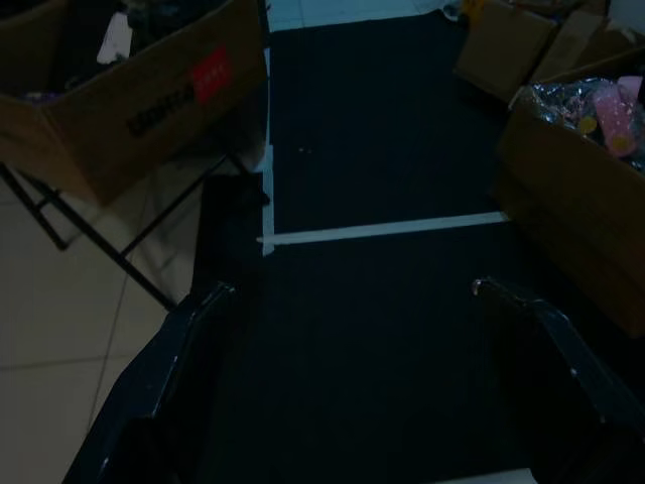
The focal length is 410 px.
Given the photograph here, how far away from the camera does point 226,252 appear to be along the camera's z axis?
1.090 m

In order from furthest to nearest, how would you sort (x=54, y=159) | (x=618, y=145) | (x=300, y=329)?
(x=300, y=329) > (x=618, y=145) > (x=54, y=159)

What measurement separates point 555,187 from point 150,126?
0.797 meters

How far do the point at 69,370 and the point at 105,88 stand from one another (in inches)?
25.87

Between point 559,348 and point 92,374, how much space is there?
3.393ft

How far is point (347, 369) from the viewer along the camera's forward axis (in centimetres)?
85.8

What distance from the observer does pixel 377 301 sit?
956 millimetres

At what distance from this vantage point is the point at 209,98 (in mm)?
763

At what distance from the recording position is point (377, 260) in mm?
1030

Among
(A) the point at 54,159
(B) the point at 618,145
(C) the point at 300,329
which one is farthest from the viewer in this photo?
(C) the point at 300,329

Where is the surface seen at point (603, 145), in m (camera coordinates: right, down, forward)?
(0.516, -0.179, 0.772)

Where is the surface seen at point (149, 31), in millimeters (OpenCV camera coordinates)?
(-287, -340, 669)

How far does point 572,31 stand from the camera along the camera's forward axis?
3.590 feet

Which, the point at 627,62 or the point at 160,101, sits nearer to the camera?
the point at 160,101

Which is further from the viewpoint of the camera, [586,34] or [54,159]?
[586,34]

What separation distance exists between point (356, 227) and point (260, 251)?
0.260 meters

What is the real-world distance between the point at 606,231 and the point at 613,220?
2.9 centimetres

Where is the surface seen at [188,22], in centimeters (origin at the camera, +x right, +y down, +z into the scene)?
(-25.8, -41.0, 77.4)

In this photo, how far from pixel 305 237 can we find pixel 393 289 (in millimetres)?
277

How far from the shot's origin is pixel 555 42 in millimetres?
1135

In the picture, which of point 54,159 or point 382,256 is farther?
point 382,256

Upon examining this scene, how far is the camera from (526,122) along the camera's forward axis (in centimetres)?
88.7

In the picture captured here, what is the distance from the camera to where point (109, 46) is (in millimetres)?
700
